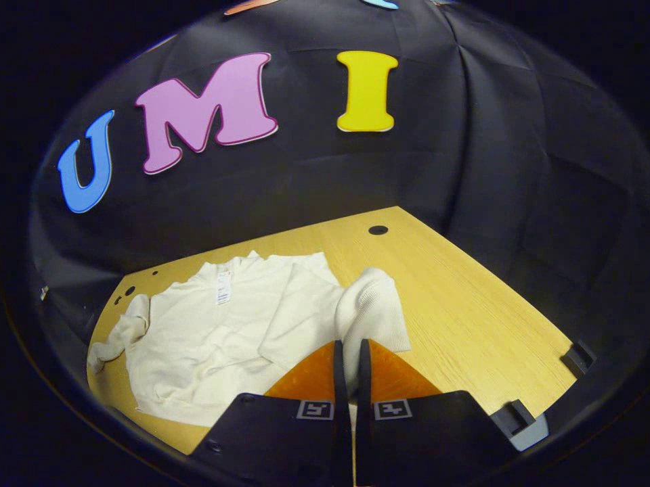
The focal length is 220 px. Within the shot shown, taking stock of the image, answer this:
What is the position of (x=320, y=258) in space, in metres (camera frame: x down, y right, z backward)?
(0.038, -0.010, -0.496)

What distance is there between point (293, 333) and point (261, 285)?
0.163 meters

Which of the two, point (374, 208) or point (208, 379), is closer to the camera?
point (208, 379)

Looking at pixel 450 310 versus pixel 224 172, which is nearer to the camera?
pixel 450 310

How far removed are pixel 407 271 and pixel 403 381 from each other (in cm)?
35.9

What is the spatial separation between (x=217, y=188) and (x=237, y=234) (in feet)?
0.599

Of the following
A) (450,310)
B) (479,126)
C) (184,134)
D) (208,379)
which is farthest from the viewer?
(479,126)

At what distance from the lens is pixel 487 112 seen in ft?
1.348

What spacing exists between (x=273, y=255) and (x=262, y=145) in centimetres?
31.6

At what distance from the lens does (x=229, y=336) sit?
0.316 metres

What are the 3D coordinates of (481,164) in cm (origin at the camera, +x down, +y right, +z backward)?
(-29.5, 48.6, -51.0)

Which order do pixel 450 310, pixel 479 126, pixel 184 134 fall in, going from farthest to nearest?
1. pixel 479 126
2. pixel 184 134
3. pixel 450 310

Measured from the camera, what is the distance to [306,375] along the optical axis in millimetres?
91

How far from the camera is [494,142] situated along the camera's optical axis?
0.445 meters

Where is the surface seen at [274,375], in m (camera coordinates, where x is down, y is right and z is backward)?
(0.203, -0.074, -0.238)

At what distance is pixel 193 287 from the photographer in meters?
0.467

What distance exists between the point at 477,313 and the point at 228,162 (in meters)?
0.643

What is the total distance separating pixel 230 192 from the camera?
53.3 centimetres

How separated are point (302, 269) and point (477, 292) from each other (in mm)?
357

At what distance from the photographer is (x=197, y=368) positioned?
0.253 m

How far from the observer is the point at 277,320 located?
0.336m

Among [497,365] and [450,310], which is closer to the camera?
[497,365]

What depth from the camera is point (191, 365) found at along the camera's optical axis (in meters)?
0.259
